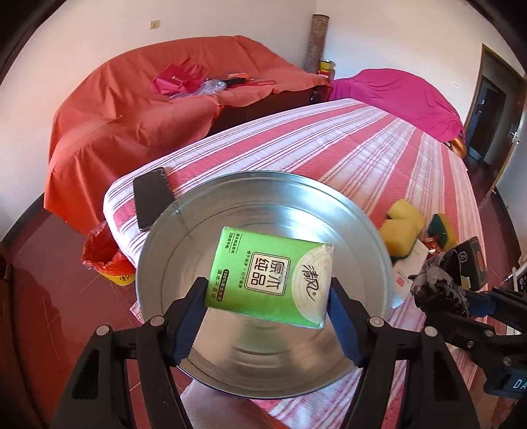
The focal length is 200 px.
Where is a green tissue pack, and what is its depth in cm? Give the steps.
Pixel: (270, 278)
Edges: (211, 267), (330, 288)
Size in pixels = sqrt((330 - 211)**2 + (288 - 267)**2) = 121 px
Actual size ~ 6.6 cm
Depth = focal length * actual size / size in pixels = 200 * 6.6 / 121 = 10.9 cm
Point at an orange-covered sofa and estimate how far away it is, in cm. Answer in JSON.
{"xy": [138, 109], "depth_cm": 86.1}
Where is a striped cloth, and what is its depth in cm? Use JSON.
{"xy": [346, 145], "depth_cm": 49.2}
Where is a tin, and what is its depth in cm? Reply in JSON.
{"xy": [263, 370], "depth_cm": 16.8}
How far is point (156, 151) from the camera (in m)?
0.764
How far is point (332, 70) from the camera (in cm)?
241.6
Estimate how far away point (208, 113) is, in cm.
86.7
